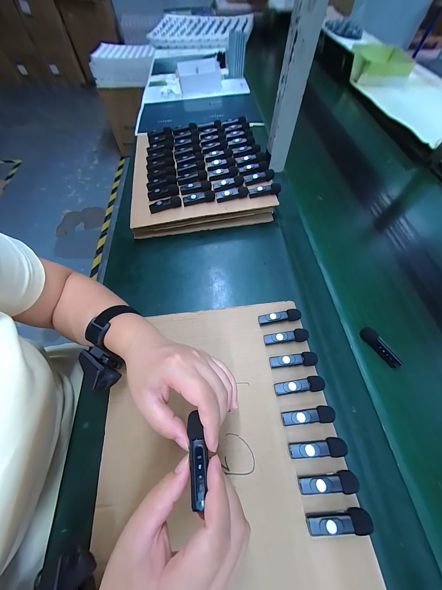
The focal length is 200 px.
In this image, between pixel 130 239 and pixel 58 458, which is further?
pixel 130 239

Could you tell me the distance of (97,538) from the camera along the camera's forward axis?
0.716 ft

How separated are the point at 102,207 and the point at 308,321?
1723 mm

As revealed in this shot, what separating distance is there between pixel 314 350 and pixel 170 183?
42.2 cm

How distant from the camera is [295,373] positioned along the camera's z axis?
291 mm

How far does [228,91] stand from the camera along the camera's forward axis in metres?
0.786

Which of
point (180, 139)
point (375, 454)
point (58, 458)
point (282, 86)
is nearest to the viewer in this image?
point (375, 454)

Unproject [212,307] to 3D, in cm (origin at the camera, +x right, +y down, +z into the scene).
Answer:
(-1.5, 2.1, 35.3)

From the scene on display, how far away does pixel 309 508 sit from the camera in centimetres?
22.6

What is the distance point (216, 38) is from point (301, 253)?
1.288m

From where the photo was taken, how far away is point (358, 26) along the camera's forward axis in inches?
39.46

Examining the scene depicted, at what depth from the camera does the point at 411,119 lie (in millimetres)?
840

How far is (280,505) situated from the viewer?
0.748ft

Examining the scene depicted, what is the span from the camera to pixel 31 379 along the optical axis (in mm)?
210

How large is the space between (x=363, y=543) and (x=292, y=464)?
0.280ft

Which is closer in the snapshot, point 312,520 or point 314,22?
point 312,520

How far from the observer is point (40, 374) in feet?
0.732

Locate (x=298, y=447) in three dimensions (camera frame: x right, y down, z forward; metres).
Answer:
(0.093, 0.181, 0.244)

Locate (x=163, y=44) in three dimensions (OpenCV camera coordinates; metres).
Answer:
(-0.303, -1.308, 1.070)

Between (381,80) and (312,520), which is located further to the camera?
(381,80)

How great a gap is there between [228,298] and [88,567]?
1.063ft

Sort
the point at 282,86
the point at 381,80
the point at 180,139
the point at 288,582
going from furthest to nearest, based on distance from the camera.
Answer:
the point at 381,80 → the point at 180,139 → the point at 282,86 → the point at 288,582

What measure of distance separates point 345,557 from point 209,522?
187 millimetres
